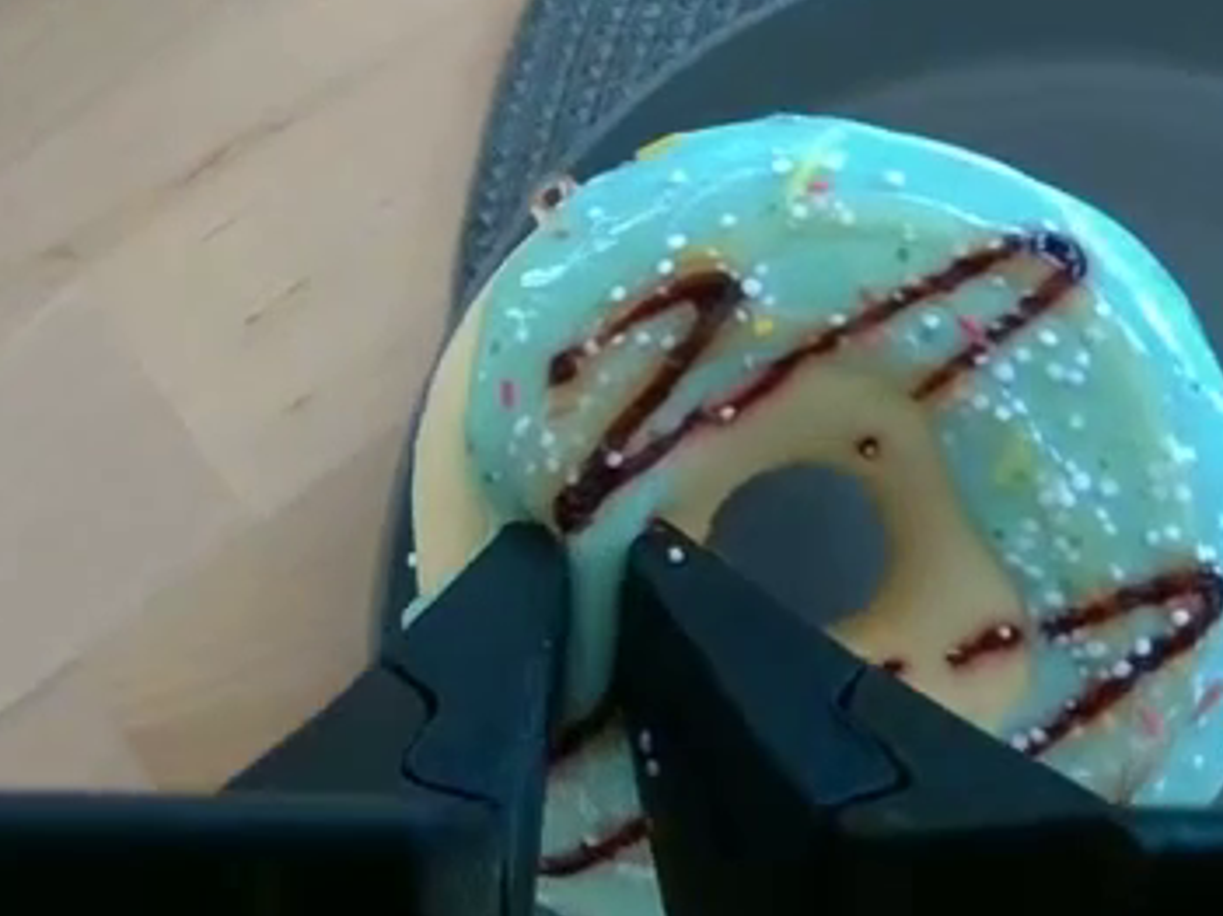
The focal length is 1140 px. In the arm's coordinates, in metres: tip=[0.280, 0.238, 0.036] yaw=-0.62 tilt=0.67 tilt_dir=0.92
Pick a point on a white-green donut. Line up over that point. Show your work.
White-green donut: at (924, 442)
Where the gripper would land: (549, 623)
Offset right in the picture: about 0.030 m
Offset up in the picture: about 0.010 m
Picture right, in the arm's axes = (cos(yaw), sin(yaw)) = (cos(-0.62), sin(-0.62)) = (0.814, -0.581)
Picture up, in the arm's axes = (-sin(yaw), cos(yaw)) = (0.581, 0.814)
Move = offset right * picture right + offset up * picture up = 0.030 * (0.814, -0.581) + 0.010 * (0.581, 0.814) = (0.030, -0.009) m
New position = tip + move = (0.280, 0.238) + (0.030, -0.009) = (0.310, 0.229) m
Distance to move = sqrt(0.030^2 + (-0.009)^2) = 0.031 m
Lined up to begin with (within 0.02 m)? 0.031 >= 0.02, so no
